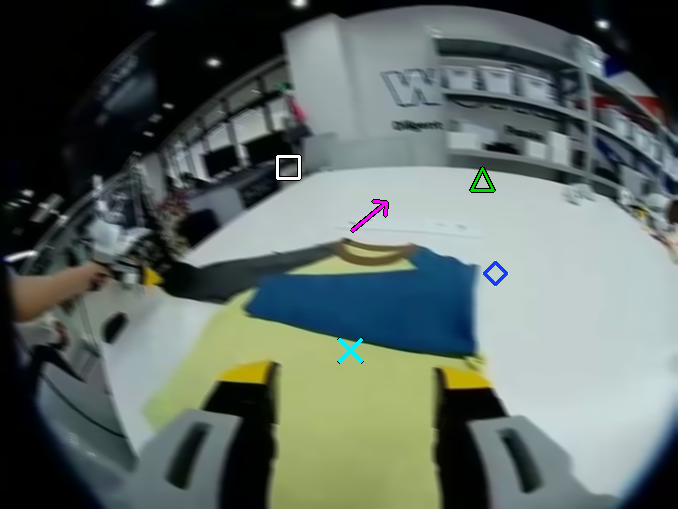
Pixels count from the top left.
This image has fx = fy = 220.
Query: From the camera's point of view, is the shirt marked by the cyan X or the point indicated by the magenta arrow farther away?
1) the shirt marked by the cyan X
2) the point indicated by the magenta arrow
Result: 2
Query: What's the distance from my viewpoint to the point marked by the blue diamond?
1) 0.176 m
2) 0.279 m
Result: 2
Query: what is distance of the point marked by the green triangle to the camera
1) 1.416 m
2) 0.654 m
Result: 2
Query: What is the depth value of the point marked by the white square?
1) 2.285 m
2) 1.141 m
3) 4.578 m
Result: 1
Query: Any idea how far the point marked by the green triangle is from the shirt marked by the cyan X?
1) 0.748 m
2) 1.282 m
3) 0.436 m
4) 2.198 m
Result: 1
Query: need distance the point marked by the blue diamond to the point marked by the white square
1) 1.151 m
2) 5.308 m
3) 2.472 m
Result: 3
